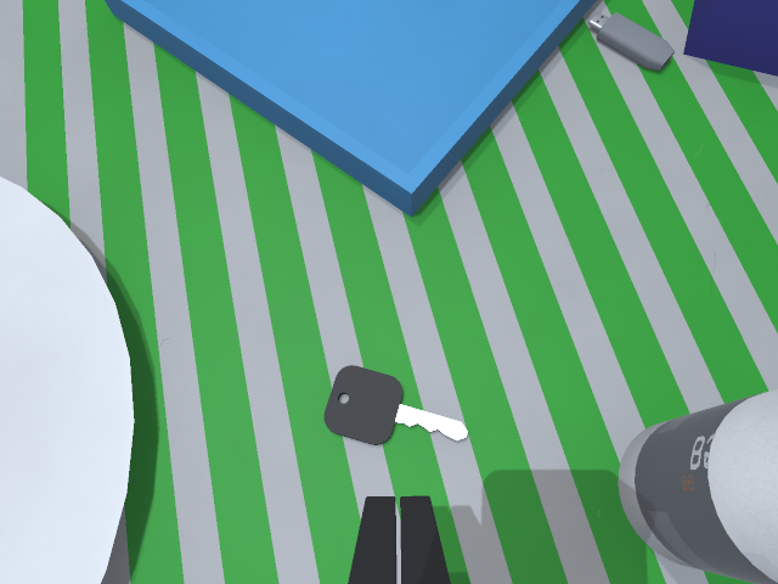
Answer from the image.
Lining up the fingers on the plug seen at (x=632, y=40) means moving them 10.7 cm right and 15.0 cm up.
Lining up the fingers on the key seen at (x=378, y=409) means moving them 0.7 cm left and 0.1 cm up.
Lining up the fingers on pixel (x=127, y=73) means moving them 12.8 cm left and 13.8 cm up.
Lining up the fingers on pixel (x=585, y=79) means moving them 8.7 cm right and 13.3 cm up.
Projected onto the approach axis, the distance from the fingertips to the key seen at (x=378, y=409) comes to 8.2 cm.
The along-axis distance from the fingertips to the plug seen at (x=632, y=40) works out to 15.1 cm.
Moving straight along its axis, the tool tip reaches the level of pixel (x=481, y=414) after 8.4 cm.
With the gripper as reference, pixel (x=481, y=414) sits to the right.
